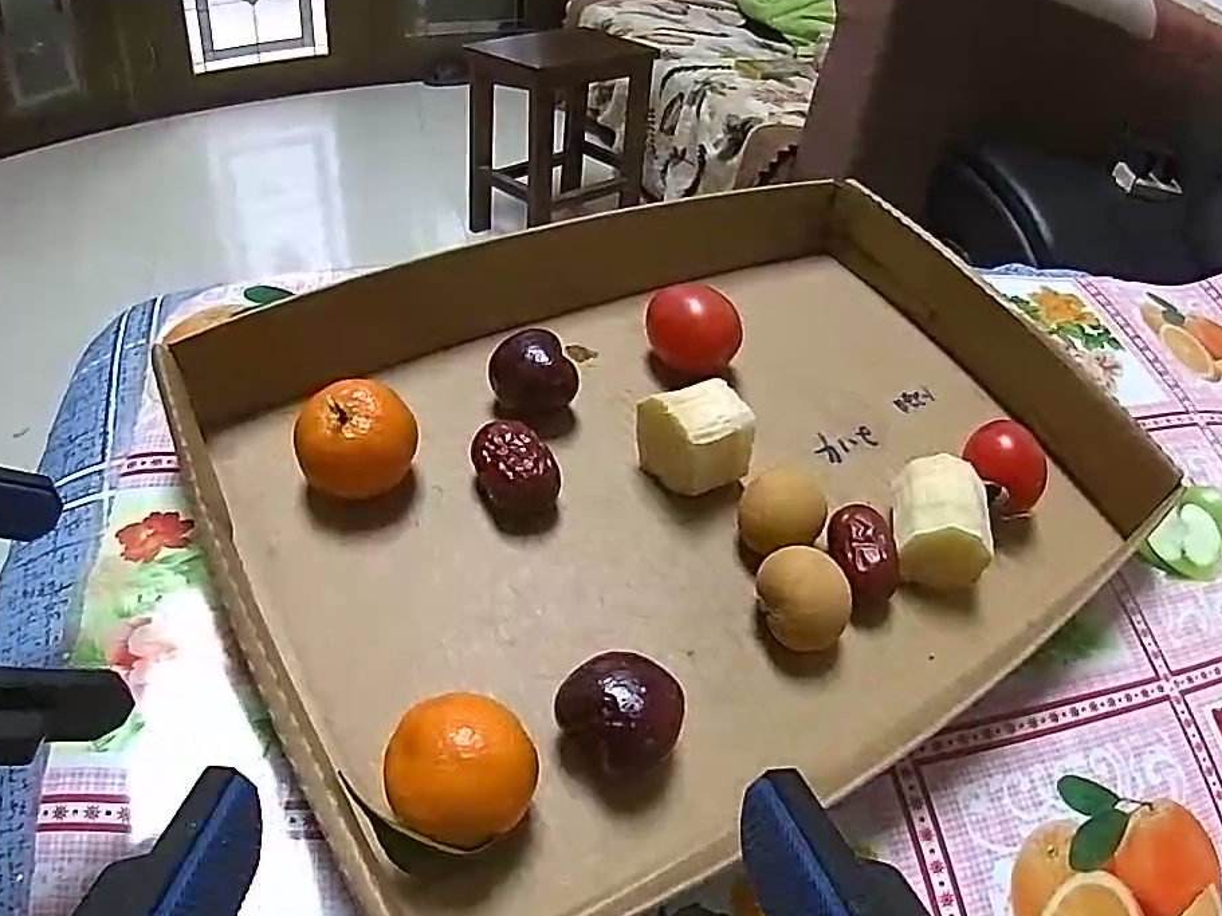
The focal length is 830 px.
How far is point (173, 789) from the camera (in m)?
0.189
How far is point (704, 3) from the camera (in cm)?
217.6
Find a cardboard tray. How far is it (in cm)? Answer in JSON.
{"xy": [358, 610], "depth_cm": 22.4}
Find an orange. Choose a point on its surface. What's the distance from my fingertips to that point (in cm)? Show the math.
Where the fingertips would meet: at (504, 789), depth ≈ 12.9 cm
Orange: at (463, 762), depth ≈ 16.7 cm
Forward = object depth − fingertip depth = 16.7 − 12.9 = 3.8 cm
Right of the fingertips ≈ -0.8 cm
Down from the fingertips ≈ 0.5 cm
Distance = √(forward² + right² + down²) = √(3.8² + (-0.8)² + 0.5²) = 3.9 cm
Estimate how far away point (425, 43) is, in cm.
262.5
